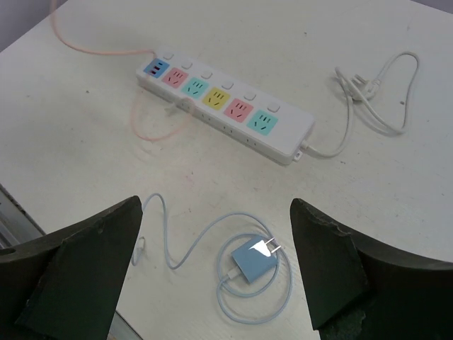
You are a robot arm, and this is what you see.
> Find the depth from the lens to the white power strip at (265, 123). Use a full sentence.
Along the camera's viewing axis, the white power strip at (265, 123) is 39.8 cm out.
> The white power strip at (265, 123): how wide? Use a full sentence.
The breadth of the white power strip at (265, 123) is about 8.3 cm.
